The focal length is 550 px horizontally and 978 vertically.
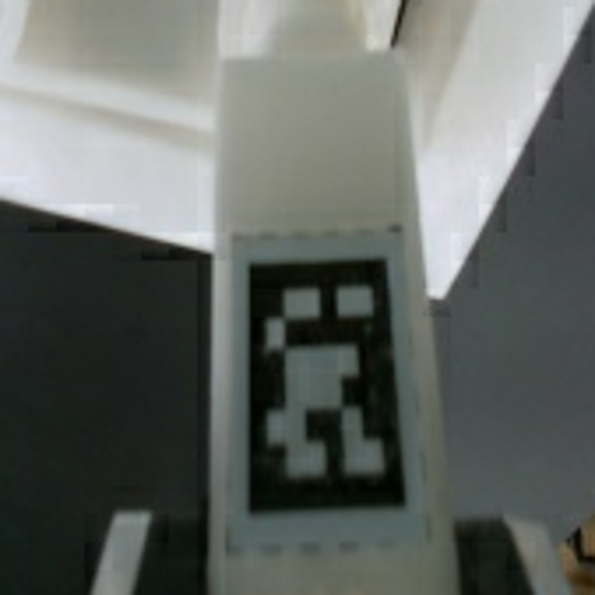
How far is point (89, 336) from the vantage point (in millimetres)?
218

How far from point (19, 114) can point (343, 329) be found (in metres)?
0.09

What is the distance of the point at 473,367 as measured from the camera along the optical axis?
0.22 metres

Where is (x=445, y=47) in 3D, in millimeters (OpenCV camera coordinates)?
(32, -30, 120)

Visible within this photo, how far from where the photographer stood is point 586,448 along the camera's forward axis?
255 millimetres

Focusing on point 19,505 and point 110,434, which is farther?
point 19,505

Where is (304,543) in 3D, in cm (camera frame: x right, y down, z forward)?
(0.1, 1.7, 6.8)

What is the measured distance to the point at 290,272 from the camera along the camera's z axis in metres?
0.08

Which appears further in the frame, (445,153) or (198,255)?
(198,255)

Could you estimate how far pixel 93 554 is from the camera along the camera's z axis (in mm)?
333

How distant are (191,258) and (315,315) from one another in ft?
0.41

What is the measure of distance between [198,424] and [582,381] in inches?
6.37

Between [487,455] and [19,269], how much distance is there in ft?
0.67

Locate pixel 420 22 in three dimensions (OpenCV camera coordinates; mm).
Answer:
(30, -37, 133)

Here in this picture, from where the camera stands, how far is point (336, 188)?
0.08 m

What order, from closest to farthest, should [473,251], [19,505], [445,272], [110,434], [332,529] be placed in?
[332,529] < [445,272] < [473,251] < [110,434] < [19,505]

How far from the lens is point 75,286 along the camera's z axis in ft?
0.66

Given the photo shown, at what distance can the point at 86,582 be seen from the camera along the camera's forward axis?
0.36 m

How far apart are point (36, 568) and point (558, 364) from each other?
0.986ft

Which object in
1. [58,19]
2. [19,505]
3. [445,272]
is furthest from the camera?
[19,505]

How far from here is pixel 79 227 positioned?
0.19 m

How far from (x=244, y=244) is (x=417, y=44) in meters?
0.07

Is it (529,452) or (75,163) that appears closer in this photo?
(75,163)
